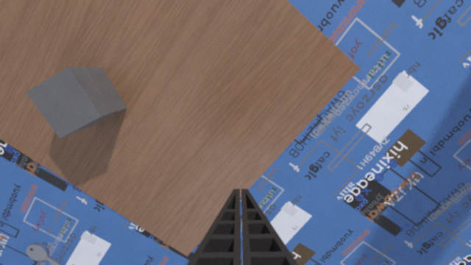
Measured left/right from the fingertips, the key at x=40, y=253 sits 8.8 inches left.
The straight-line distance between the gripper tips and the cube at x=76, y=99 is 5.4 inches.
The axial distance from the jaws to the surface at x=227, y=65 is 2.4 inches.
